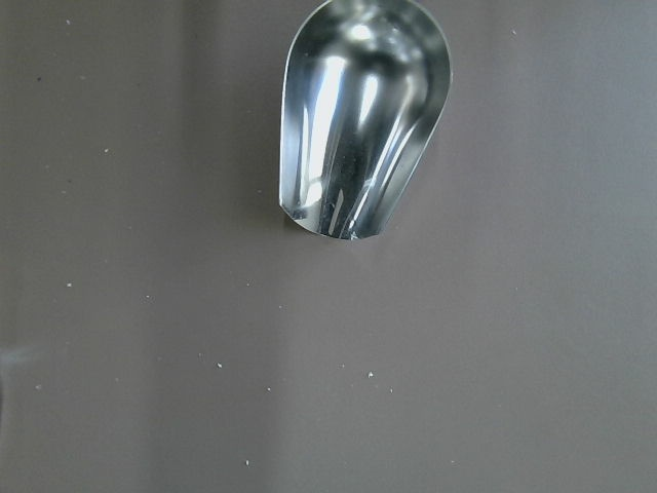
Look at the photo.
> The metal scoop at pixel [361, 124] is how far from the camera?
Around 29 cm
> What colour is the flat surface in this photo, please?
Dark greyish brown
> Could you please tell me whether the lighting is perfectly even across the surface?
No, it's uneven
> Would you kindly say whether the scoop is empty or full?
Empty
